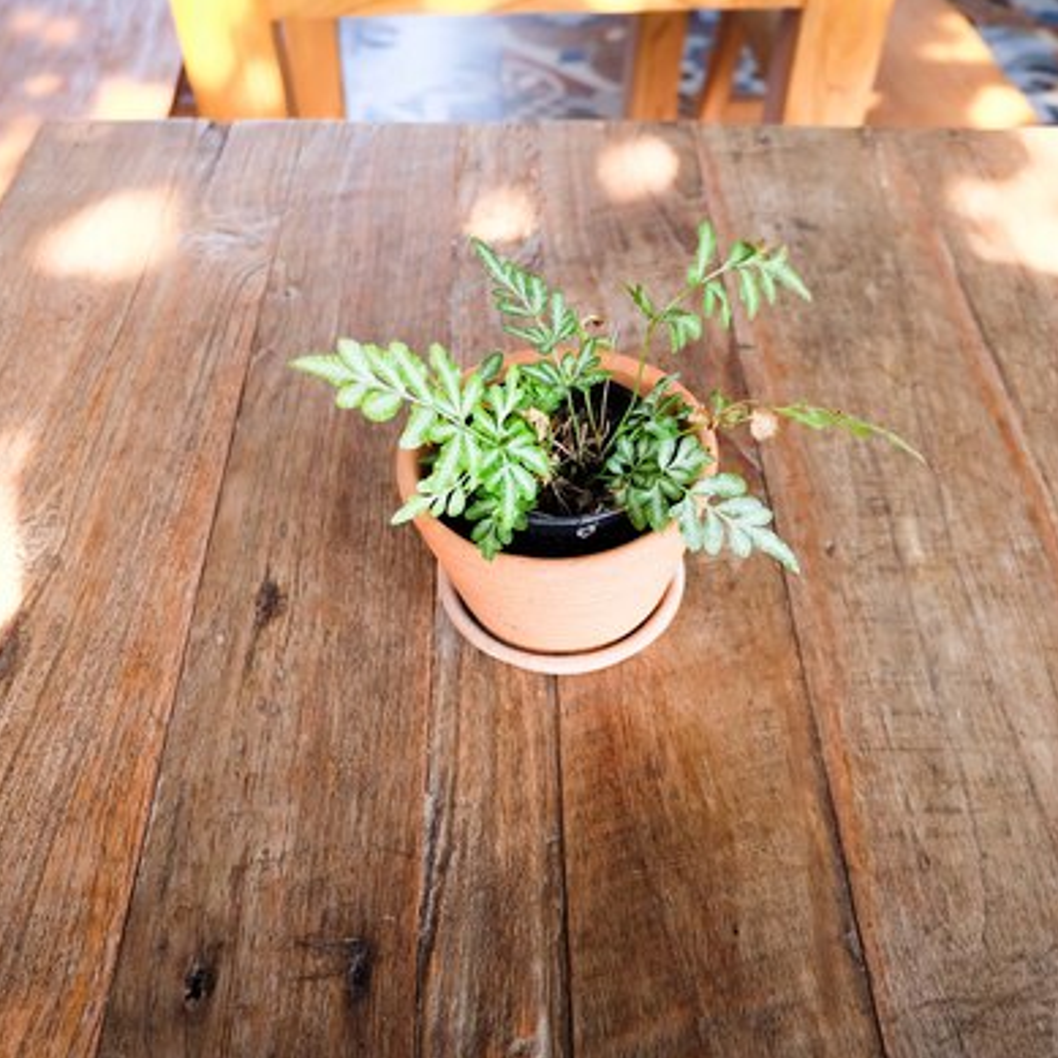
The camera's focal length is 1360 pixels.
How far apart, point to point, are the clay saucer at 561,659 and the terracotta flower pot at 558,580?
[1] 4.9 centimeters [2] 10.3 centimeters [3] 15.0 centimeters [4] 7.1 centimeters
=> [4] 7.1 centimeters
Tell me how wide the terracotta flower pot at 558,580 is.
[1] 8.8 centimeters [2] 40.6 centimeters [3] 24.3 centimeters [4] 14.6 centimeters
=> [4] 14.6 centimeters
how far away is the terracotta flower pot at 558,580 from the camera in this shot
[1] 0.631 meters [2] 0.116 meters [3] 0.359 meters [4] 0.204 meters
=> [1] 0.631 meters
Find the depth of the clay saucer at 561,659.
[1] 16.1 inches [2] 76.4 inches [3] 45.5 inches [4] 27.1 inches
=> [4] 27.1 inches
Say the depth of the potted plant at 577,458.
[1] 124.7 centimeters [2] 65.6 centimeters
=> [2] 65.6 centimeters
